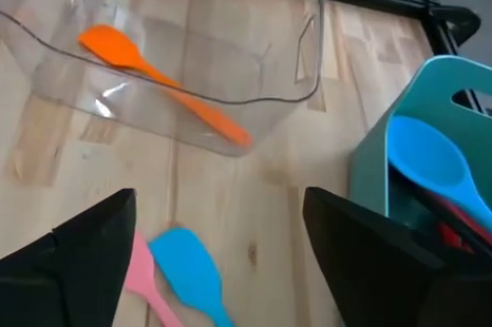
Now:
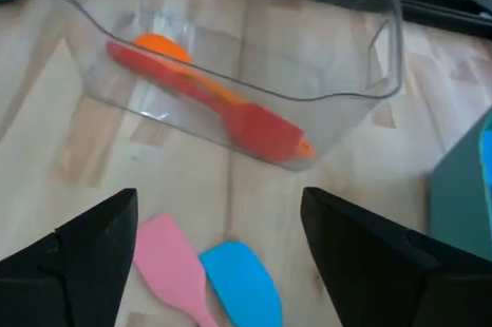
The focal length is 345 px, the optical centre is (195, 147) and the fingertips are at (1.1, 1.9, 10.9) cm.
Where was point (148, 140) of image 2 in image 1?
[97, 138]
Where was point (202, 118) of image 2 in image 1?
[149, 112]
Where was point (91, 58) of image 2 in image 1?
[35, 59]
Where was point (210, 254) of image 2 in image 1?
[158, 241]
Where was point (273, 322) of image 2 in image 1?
[215, 296]
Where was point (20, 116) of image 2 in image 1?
out of view
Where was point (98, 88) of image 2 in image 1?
[45, 88]
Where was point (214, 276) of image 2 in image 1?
[162, 261]
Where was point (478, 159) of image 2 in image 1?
[384, 144]
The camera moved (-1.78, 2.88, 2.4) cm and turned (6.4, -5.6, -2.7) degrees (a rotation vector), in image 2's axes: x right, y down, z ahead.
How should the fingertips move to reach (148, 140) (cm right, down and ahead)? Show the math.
Same point in image 1: (97, 138)
Lens distortion: small
With the camera's turn undone = (97, 138) rotated by (-6.4, 5.6, 2.7) degrees = (132, 173)
Parallax in y = 173 − 140 = 33 px
Pixels from centre = 173 − 147 = 26 px
Depth = (focal length × move down − pixels from centre × move ahead) ÷ parallax = (345 × 2.88 − 26 × 2.4) ÷ 33 = (993.6 − 62.4) ÷ 33 = 931.2 ÷ 33 = 28.2 cm
Right of the camera = (x − centre x) × depth ÷ focal length = (148 − 195) × 28.2 ÷ 345 = -3.8 cm
Down from the camera = (y − centre y) × depth ÷ focal length = (140 − 147) × 28.2 ÷ 345 = -0.6 cm
From the fingertips = (right, down, depth) − fingertips = (-3.8, -0.6, 28.2) − (1.1, 1.9, 10.9) = (-4.9, -2.5, 17.3) cm
Between the fingers? no
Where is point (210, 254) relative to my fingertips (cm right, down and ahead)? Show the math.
Same point in image 1: (158, 241)
Lens distortion: small
With the camera's turn undone = (158, 241) rotated by (-6.4, 5.6, 2.7) degrees = (186, 282)
Parallax in y = 282 − 254 = 28 px
Pixels from centre = 282 − 147 = 135 px
Depth = (focal length × move down − pixels from centre × move ahead) ÷ parallax = (345 × 2.88 − 135 × 2.4) ÷ 28 = (993.6 − 324) ÷ 28 = 669.6 ÷ 28 = 23.9 cm
Right of the camera = (x − centre x) × depth ÷ focal length = (210 − 195) × 23.9 ÷ 345 = 1.0 cm
Down from the camera = (y − centre y) × depth ÷ focal length = (254 − 147) × 23.9 ÷ 345 = 7.4 cm
From the fingertips = (right, down, depth) − fingertips = (1.0, 7.4, 23.9) − (1.1, 1.9, 10.9) = (-0.1, 5.5, 13.0) cm
Between the fingers? no
